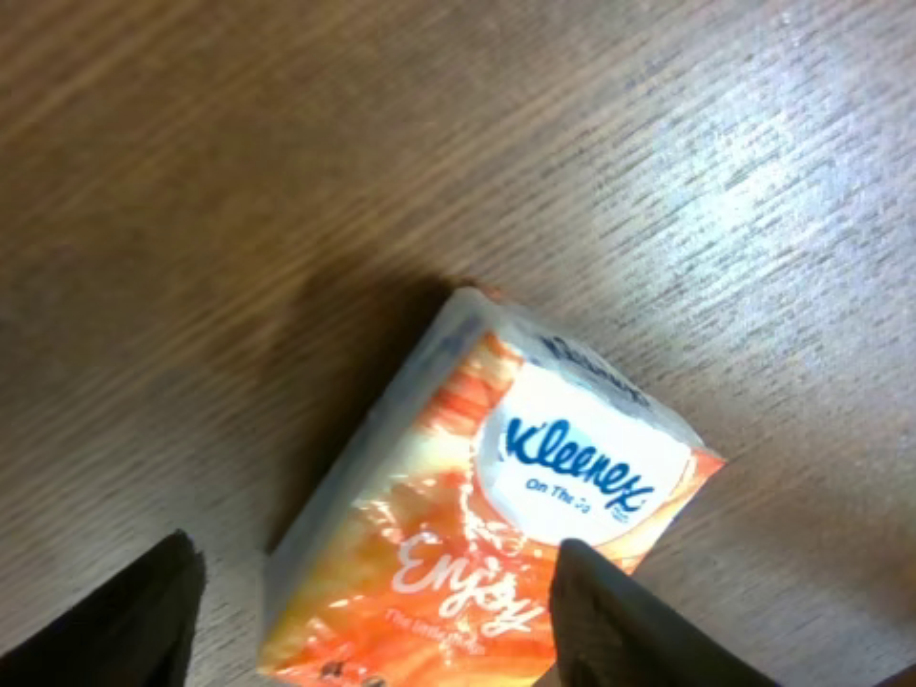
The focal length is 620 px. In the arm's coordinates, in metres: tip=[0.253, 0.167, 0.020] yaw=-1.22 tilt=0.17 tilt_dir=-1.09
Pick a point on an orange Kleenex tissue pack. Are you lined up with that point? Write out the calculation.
Orange Kleenex tissue pack: pixel (502, 506)
Spot straight below the gripper: (365, 543)
Gap right in the picture ≈ 0.022 m
Gap up in the picture ≈ 0.005 m
Picture right, in the arm's axes = (cos(yaw), sin(yaw)) = (cos(-1.22), sin(-1.22)) = (0.344, -0.939)
Picture up, in the arm's axes = (-sin(yaw), cos(yaw)) = (0.939, 0.344)
Move = gap right × picture right + gap up × picture up = 0.022 × (0.344, -0.939) + 0.005 × (0.939, 0.344) = (0.012, -0.019) m
Goal = tip + move = (0.253, 0.167) + (0.012, -0.019) = (0.265, 0.148) m
Distance to move = √(0.012² + (-0.019)²) = 0.022 m
Lined up (within 0.02 m)? 0.022 ≥ 0.02, so no
